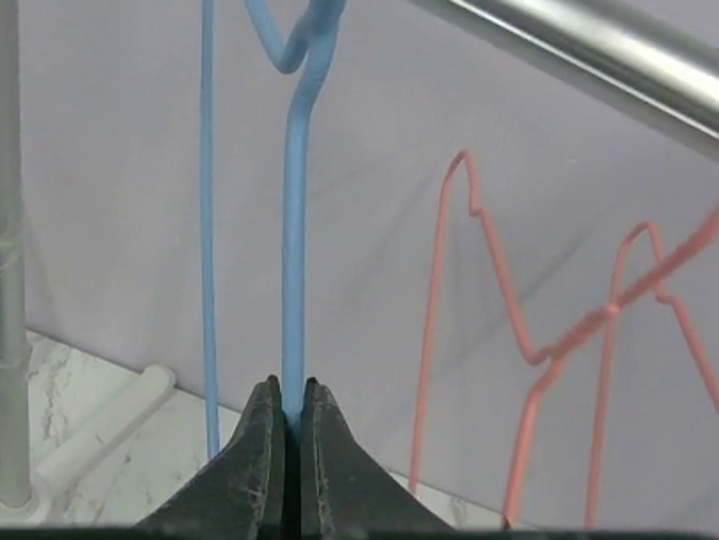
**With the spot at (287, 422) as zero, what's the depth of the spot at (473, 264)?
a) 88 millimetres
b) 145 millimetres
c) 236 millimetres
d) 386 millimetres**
d

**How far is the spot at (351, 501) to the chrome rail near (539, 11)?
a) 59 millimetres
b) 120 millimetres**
b

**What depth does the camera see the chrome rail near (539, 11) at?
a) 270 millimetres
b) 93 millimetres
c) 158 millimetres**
c

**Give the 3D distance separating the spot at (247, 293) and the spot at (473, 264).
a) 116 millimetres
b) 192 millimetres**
b

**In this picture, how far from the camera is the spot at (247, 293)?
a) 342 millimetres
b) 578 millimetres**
b

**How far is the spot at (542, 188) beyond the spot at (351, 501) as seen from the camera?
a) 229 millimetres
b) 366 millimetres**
b

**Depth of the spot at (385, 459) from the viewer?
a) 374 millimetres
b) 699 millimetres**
b

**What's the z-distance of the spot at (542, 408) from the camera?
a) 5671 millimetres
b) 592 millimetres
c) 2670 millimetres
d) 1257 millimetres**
b

